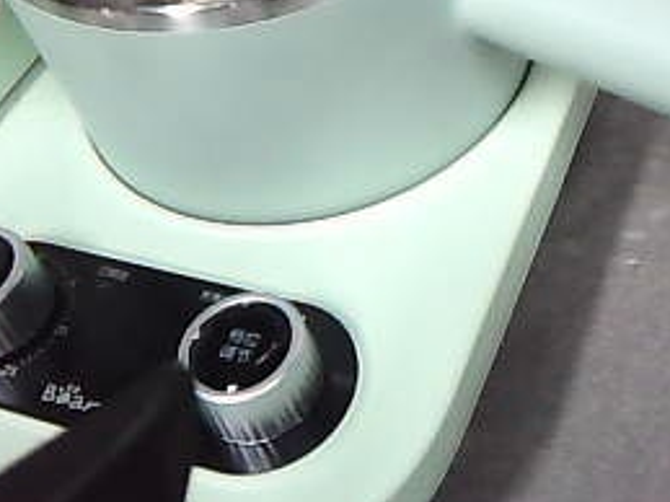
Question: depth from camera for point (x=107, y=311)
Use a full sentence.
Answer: In this image, the depth of point (x=107, y=311) is roughly 0.342 m.

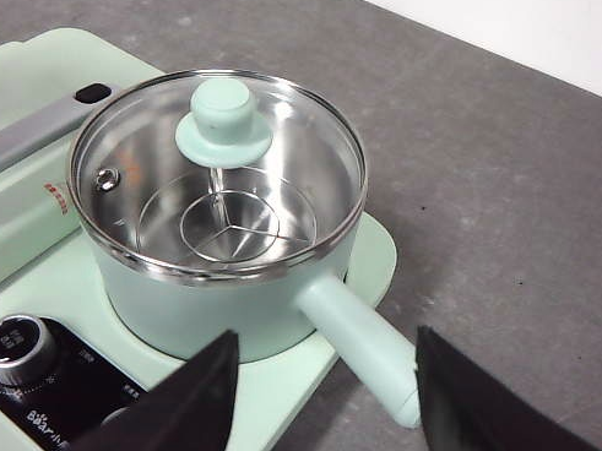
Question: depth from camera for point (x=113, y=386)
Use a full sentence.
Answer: In this image, the depth of point (x=113, y=386) is roughly 0.305 m.

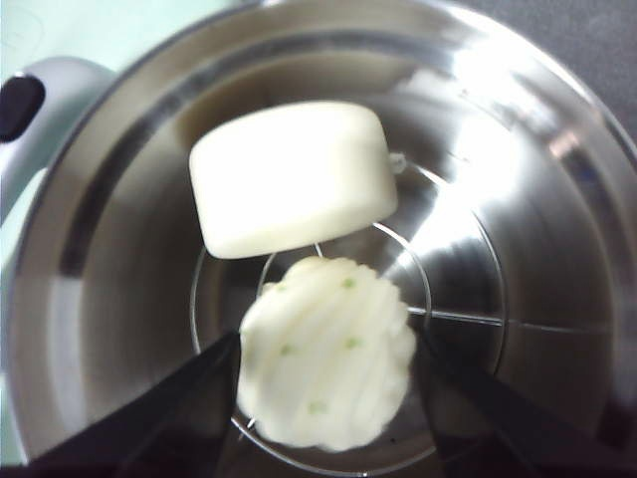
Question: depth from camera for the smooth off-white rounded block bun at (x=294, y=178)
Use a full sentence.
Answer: In this image, the depth of the smooth off-white rounded block bun at (x=294, y=178) is roughly 0.120 m.

